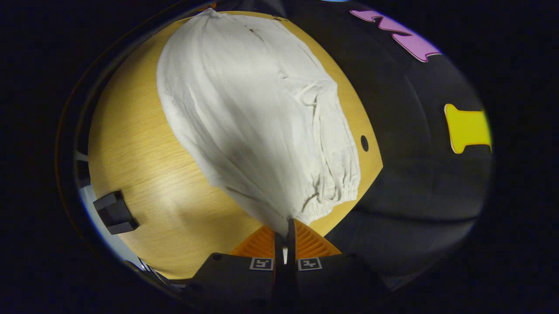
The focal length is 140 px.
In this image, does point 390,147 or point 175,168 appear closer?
point 175,168

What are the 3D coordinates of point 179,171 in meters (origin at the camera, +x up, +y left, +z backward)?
(-0.014, 0.115, -0.129)

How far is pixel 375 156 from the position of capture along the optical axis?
0.404m

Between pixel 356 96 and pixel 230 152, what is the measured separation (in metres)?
0.479

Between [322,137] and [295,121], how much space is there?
0.223ft

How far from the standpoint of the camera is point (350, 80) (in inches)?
15.47

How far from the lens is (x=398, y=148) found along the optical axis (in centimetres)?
34.1

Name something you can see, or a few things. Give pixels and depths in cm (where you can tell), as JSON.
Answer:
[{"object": "table", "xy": [139, 144]}, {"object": "gathered elastic waistband", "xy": [340, 187], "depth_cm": 24.1}, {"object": "black bracket", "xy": [115, 213]}]

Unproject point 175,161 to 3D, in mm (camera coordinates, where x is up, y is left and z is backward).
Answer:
(-1, 120, -128)

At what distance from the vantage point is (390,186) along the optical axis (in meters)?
0.383

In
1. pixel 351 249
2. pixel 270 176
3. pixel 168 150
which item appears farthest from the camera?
pixel 351 249

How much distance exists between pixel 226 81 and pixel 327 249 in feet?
0.801

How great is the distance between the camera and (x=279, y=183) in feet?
0.624

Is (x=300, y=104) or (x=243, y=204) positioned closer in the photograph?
(x=243, y=204)

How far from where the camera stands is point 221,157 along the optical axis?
146mm

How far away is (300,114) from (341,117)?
0.129 m

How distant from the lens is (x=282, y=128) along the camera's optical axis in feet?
0.675

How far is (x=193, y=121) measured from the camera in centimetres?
13.0
